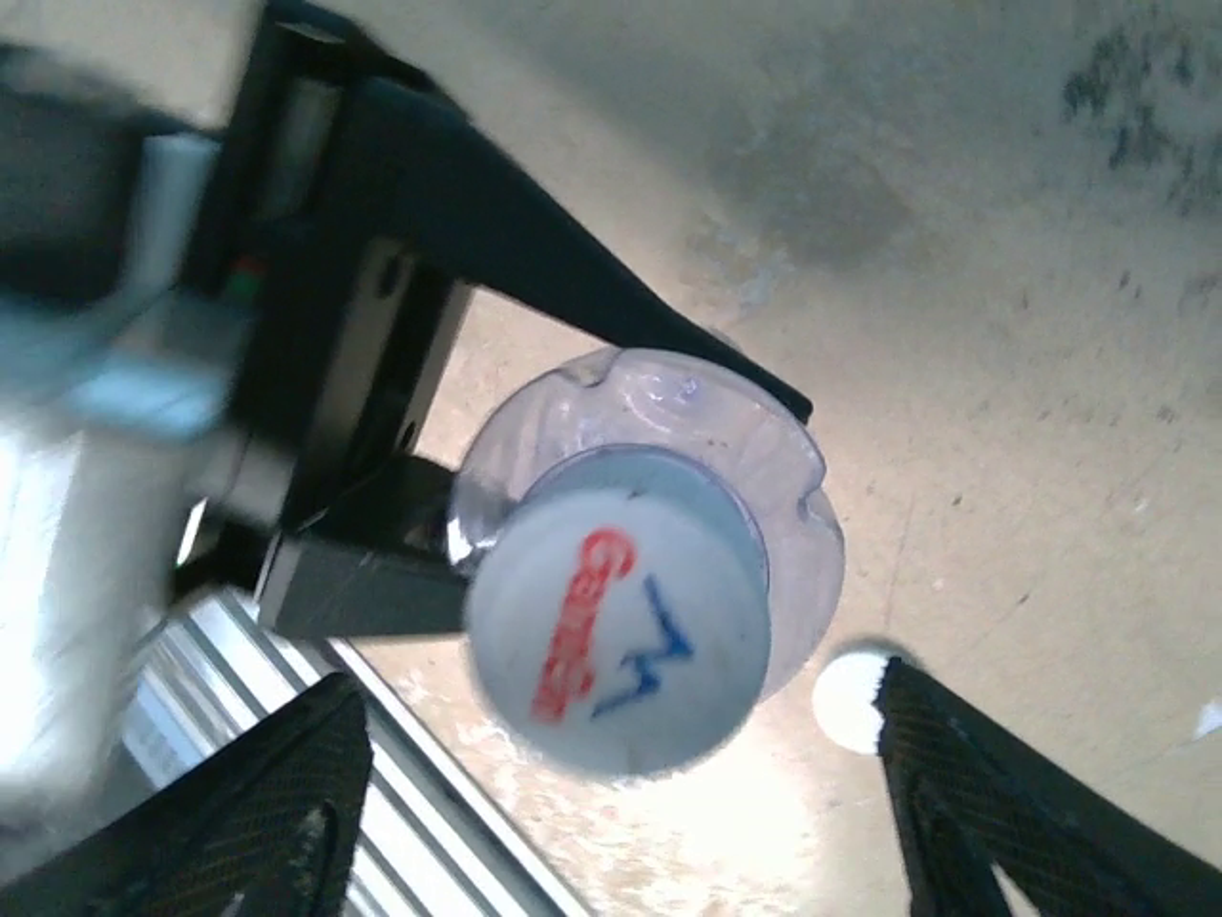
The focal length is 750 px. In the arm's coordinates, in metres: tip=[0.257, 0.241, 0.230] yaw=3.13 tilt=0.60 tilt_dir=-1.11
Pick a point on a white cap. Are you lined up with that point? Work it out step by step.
White cap: at (621, 635)
Spot straight below the gripper: (622, 709)
Offset right in the picture ~ 0.007 m
Offset up in the picture ~ 0.014 m
Picture right, in the arm's axes = (cos(yaw), sin(yaw)) = (cos(3.13), sin(3.13)) = (-1.000, 0.012)
Picture up, in the arm's axes = (-sin(yaw), cos(yaw)) = (-0.012, -1.000)
Move = offset right * picture right + offset up * picture up = 0.007 * (-1.000, 0.012) + 0.014 * (-0.012, -1.000) = (-0.007, -0.014) m
New position = tip + move = (0.257, 0.241) + (-0.007, -0.014) = (0.250, 0.227) m
Distance to move = sqrt((-0.007)**2 + (-0.014)**2) = 0.016 m
Lined up (within 0.02 m)? 0.016 < 0.02, so yes
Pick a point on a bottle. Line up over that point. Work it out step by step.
Bottle: at (642, 533)
Spot straight below the gripper: (622, 709)
Offset right in the picture ~ 0.010 m
Offset up in the picture ~ 0.024 m
Picture right, in the arm's axes = (cos(yaw), sin(yaw)) = (cos(3.13), sin(3.13)) = (-1.000, 0.012)
Picture up, in the arm's axes = (-sin(yaw), cos(yaw)) = (-0.012, -1.000)
Move = offset right * picture right + offset up * picture up = 0.010 * (-1.000, 0.012) + 0.024 * (-0.012, -1.000) = (-0.010, -0.024) m
New position = tip + move = (0.257, 0.241) + (-0.010, -0.024) = (0.247, 0.217) m
Distance to move = sqrt((-0.010)**2 + (-0.024)**2) = 0.026 m
Already lined up (within 0.02 m)? 0.026 >= 0.02, so no
